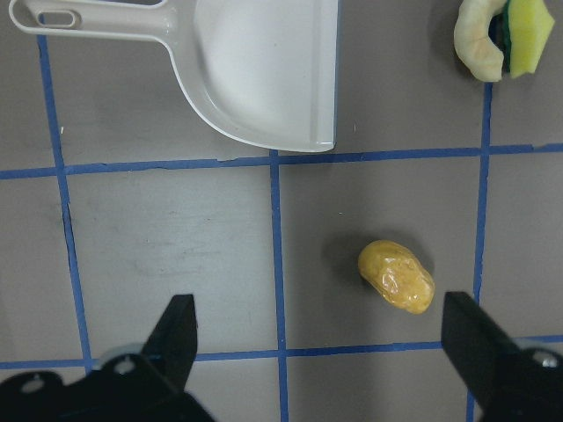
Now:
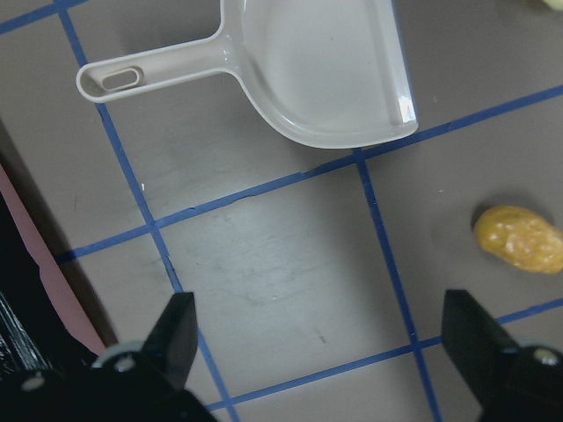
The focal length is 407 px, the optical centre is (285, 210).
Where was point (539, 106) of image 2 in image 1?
[445, 162]
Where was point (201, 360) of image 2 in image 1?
[73, 313]
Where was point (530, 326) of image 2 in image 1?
[389, 359]
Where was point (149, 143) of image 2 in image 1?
[79, 91]
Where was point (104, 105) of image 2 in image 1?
[45, 43]
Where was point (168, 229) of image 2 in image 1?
[75, 177]
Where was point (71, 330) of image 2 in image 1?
out of view
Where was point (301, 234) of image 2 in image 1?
[202, 217]
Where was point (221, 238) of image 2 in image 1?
[124, 201]
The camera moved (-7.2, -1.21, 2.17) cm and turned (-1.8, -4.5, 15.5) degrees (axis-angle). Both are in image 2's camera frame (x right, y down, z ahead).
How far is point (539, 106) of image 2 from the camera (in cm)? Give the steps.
Match in image 1: (445, 162)
Lens distortion: small
Corrected for the turn = (445, 162) rotated by (1.8, 4.5, -15.5) degrees = (462, 100)
Disparity in x = 462 − 539 = -77 px
Pixels from centre = 462 − 285 = 177 px
Depth = (focal length × move right − pixels from centre × move ahead) ÷ disparity = (407 × (-7.2) − 177 × 2.17) ÷ (-77) = (-2930.4 − 384.09) ÷ (-77) = -3314.49 ÷ (-77) = 43.0 cm
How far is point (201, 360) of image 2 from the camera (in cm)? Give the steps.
Match in image 1: (73, 313)
Lens distortion: small
Corrected for the turn = (73, 313) rotated by (1.8, 4.5, -15.5) degrees = (145, 343)
Disparity in x = 145 − 201 = -56 px
Pixels from centre = 145 − 285 = -140 px
Depth = (focal length × move right − pixels from centre × move ahead) ÷ disparity = (407 × (-7.2) − (-140) × 2.17) ÷ (-56) = (-2930.4 − (-303.8)) ÷ (-56) = -2626.6 ÷ (-56) = 46.9 cm
